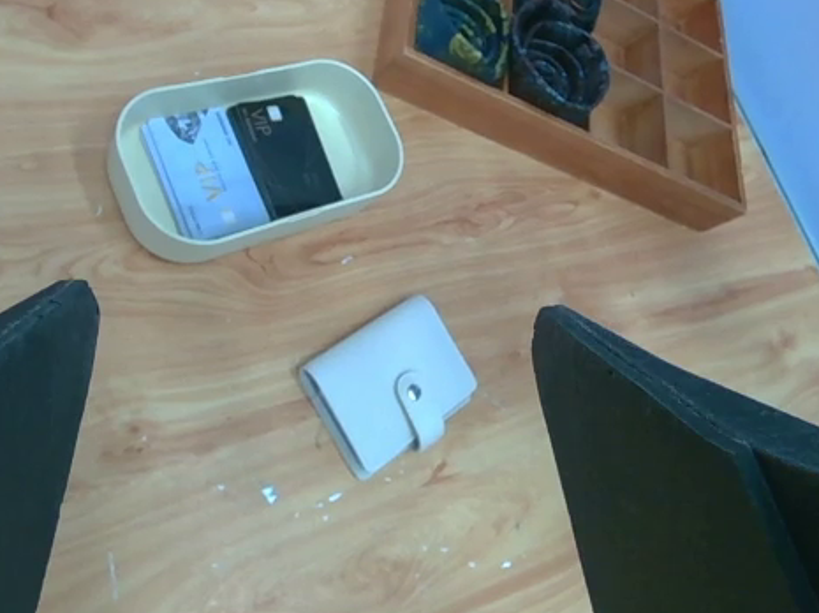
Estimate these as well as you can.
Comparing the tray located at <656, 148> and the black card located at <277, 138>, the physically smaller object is the black card.
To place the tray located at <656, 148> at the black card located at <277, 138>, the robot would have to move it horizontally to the left in the image.
